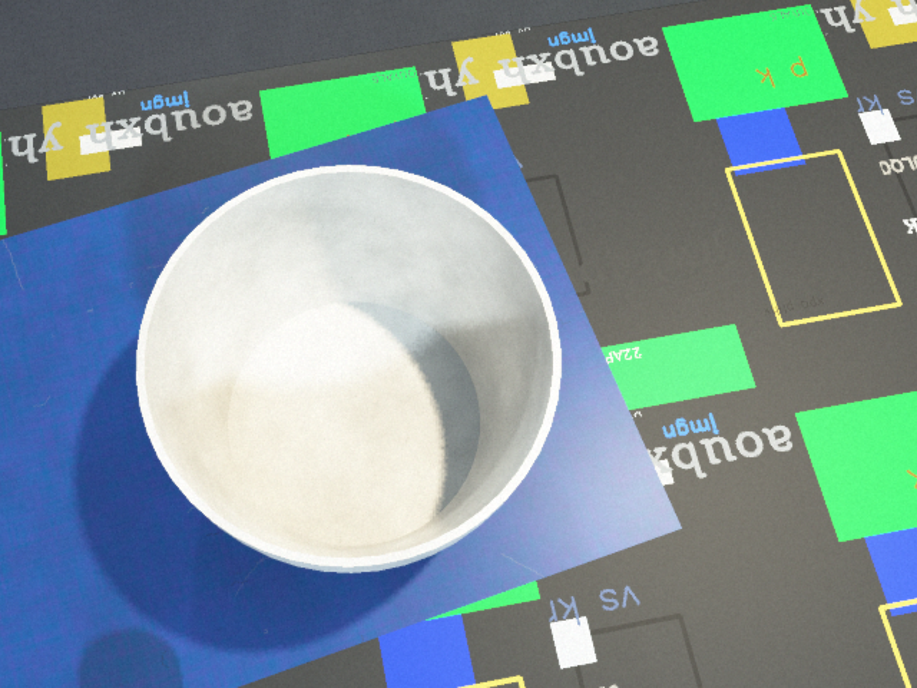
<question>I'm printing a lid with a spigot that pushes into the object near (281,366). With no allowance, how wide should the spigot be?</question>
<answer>19.4 cm</answer>
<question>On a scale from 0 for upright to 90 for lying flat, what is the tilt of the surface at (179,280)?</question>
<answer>2°</answer>
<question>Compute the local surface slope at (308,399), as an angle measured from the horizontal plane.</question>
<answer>0°</answer>
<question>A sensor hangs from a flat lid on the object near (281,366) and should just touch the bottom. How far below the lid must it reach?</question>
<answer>11.8 cm</answer>
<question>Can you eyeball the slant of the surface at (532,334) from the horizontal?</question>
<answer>85°</answer>
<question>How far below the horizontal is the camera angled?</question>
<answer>69°</answer>
